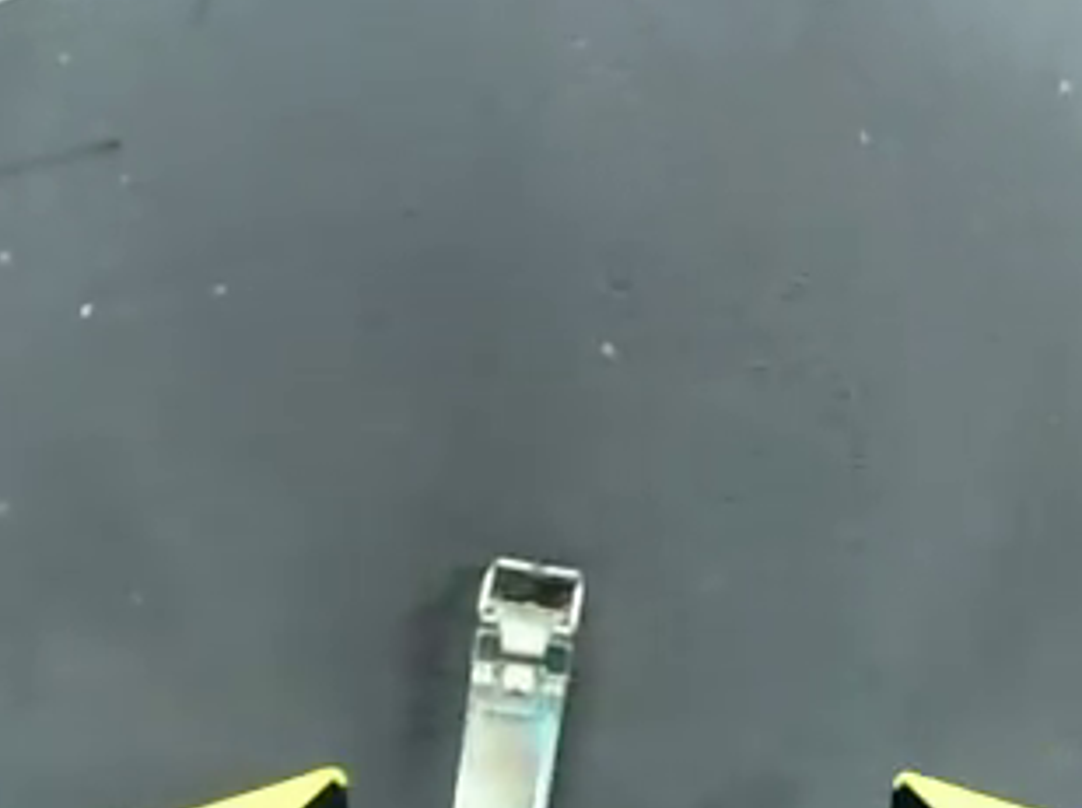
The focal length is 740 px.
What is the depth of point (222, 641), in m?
0.105
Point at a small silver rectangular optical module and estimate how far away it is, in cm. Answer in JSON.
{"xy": [509, 778], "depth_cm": 10.5}
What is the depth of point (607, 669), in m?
0.109
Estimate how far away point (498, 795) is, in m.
0.106
